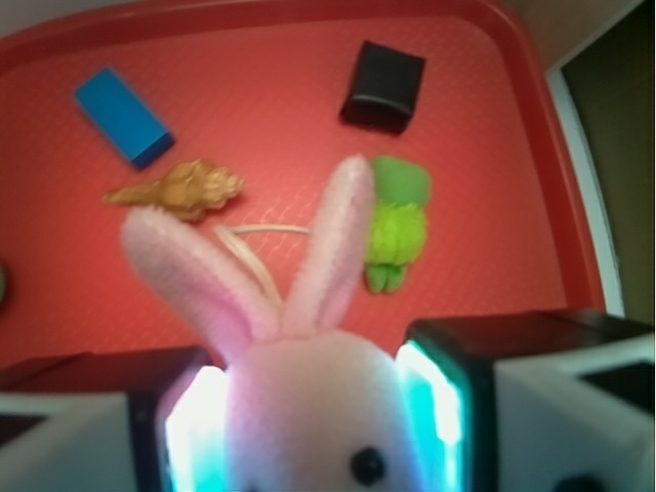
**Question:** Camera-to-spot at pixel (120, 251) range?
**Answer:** Around 19.5 centimeters

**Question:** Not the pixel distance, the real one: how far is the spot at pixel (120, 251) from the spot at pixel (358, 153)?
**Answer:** Around 15.7 centimeters

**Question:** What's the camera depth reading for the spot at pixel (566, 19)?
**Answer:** Around 19.1 centimeters

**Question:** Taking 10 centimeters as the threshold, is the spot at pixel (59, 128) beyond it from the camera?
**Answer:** Yes

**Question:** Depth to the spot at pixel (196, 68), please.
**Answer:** Around 21.2 centimeters

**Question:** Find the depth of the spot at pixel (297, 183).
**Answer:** Around 21.0 centimeters

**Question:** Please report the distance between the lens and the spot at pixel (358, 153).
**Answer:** Around 21.6 centimeters

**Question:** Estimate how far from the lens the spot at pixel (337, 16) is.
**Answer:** Around 22.5 centimeters

